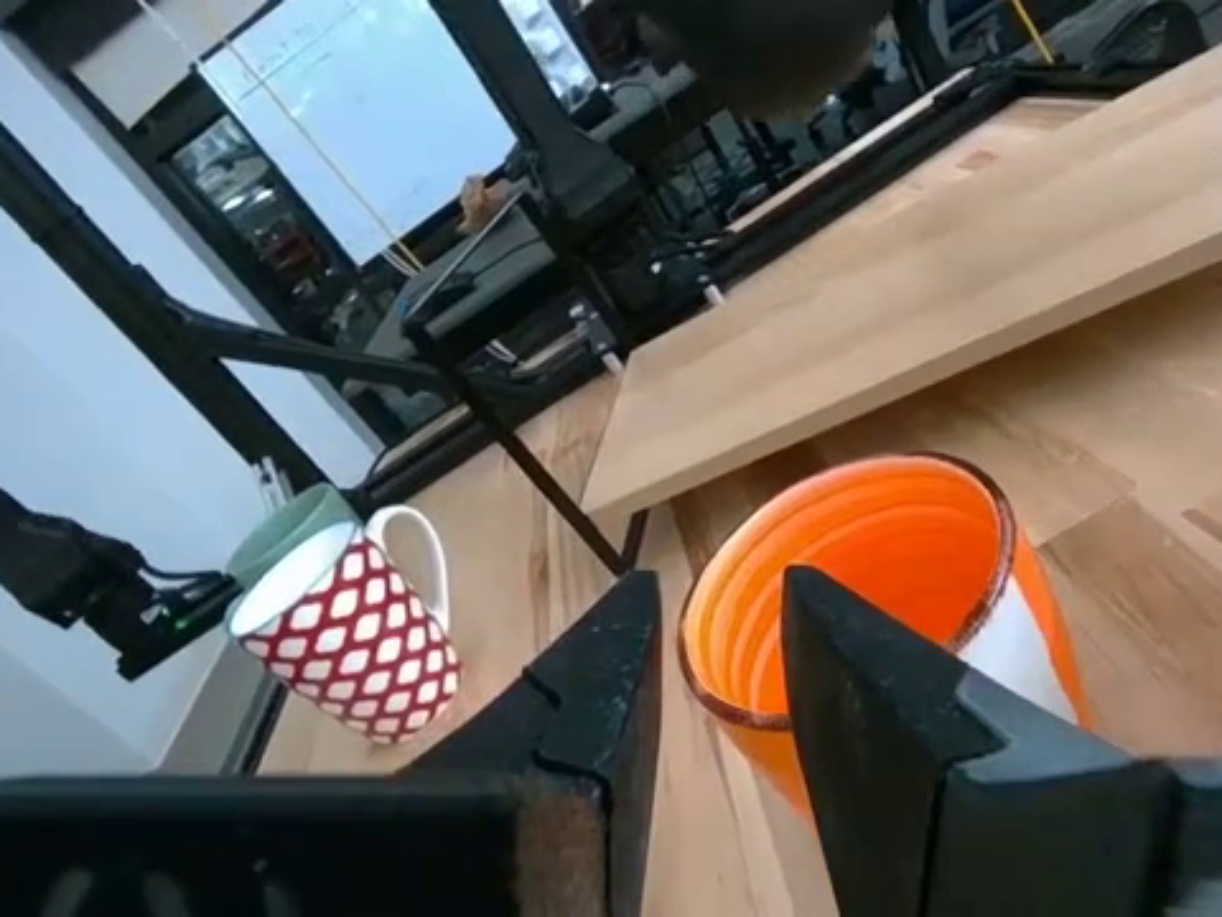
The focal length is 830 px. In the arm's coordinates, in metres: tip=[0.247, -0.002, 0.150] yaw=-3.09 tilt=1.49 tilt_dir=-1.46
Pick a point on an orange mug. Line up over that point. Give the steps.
Orange mug: at (897, 523)
Where the gripper would land: below the image
Gap right in the image ≈ 0.022 m
Gap up in the image ≈ 0.109 m
Image right, in the arm's axes = (cos(yaw), sin(yaw)) = (cos(-3.09), sin(-3.09)) = (-0.999, -0.052)
Image up, in the arm's axes = (-sin(yaw), cos(yaw)) = (0.052, -0.999)
Move = gap right × image right + gap up × image up = 0.022 × (-0.999, -0.052) + 0.109 × (0.052, -0.999) = (-0.016, -0.110) m
Target = tip + move = (0.247, -0.002) + (-0.016, -0.110) = (0.231, -0.112) m
Length of the move = √((-0.016)² + (-0.110)²) = 0.111 m
Lined up already (within 0.02 m)? 0.111 ≥ 0.02, so no
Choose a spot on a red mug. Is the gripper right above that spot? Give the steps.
Red mug: at (332, 620)
Where the gripper would land: below the image
Gap right in the image ≈ -0.242 m
Gap up in the image ≈ 0.242 m
Image right, in the arm's axes = (cos(yaw), sin(yaw)) = (cos(-3.09), sin(-3.09)) = (-0.999, -0.052)
Image up, in the arm's axes = (-sin(yaw), cos(yaw)) = (0.052, -0.999)
Move = gap right × image right + gap up × image up = -0.242 × (-0.999, -0.052) + 0.242 × (0.052, -0.999) = (0.254, -0.229) m
Target = tip + move = (0.247, -0.002) + (0.254, -0.229) = (0.501, -0.231) m
Length of the move = √(0.254² + (-0.229)²) = 0.342 m
Lined up (within 0.02 m)? 0.342 ≥ 0.02, so no
